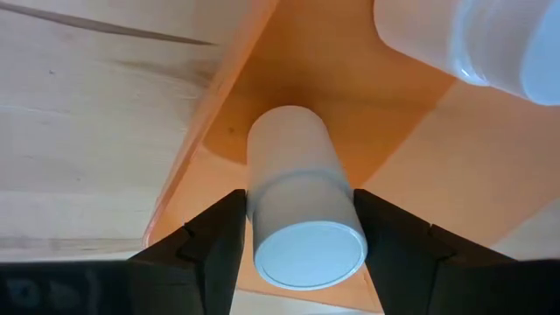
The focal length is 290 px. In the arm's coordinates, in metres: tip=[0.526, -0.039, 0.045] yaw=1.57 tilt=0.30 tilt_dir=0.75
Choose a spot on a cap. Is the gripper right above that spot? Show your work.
Cap: at (263, 222)
Going straight down, the gripper lands at: (304, 204)
Offset right in the picture ~ -0.018 m
Offset up in the picture ~ 0.011 m, ignoring height (the point only appears below the landing spot because of the viewpoint)
Picture right, in the arm's axes = (cos(yaw), sin(yaw)) = (cos(1.57), sin(1.57)) = (0.001, 1.000)
Picture up, in the arm's axes = (-sin(yaw), cos(yaw)) = (-1.000, 0.001)
Move = offset right * picture right + offset up * picture up = -0.018 * (0.001, 1.000) + 0.011 * (-1.000, 0.001) = (-0.011, -0.018) m
Goal = tip + move = (0.526, -0.039) + (-0.011, -0.018) = (0.515, -0.057) m
Length of the move = sqrt((-0.011)**2 + (-0.018)**2) = 0.021 m
Lined up (within 0.02 m)? 0.021 >= 0.02, so no
